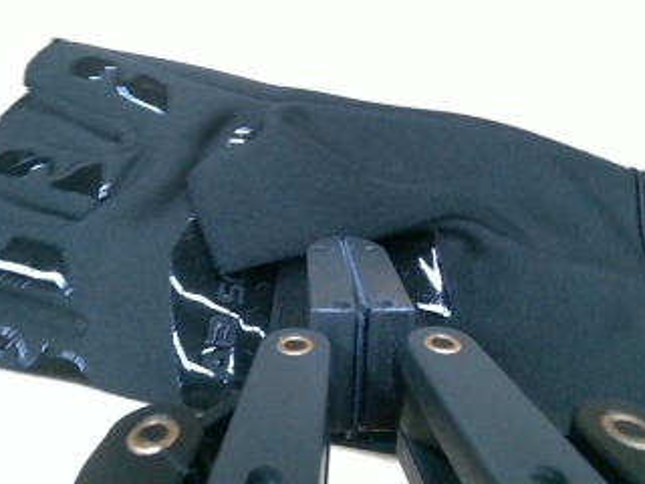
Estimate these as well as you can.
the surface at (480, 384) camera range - 2.5 in
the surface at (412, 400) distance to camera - 2.9 in
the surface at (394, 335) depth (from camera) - 3.1 in
